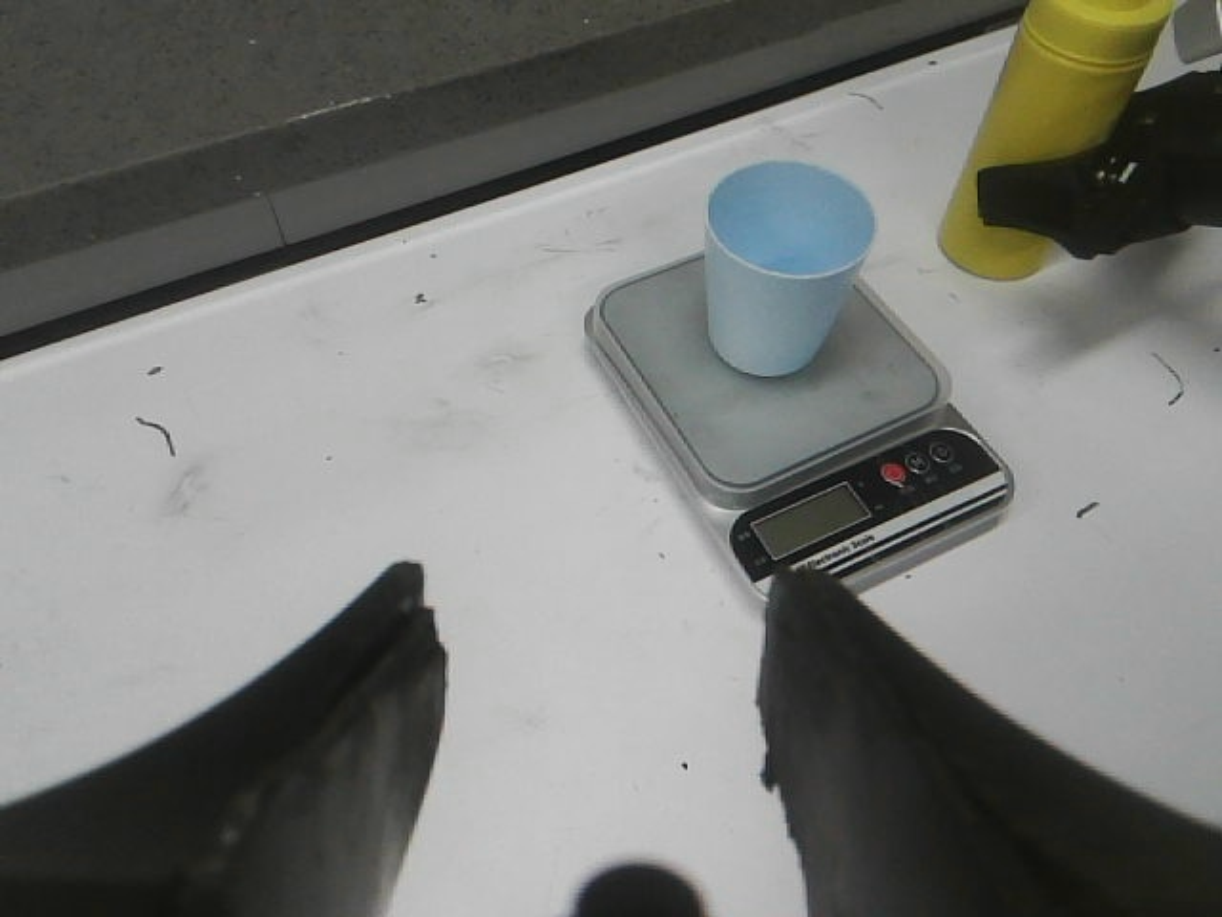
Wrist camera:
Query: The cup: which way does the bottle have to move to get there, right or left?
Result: Left.
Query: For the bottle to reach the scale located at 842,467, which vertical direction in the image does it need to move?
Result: Down.
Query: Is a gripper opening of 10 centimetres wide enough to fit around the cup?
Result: Yes.
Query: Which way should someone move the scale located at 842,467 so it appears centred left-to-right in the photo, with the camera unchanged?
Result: Left.
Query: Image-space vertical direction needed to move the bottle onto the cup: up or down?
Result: Down.
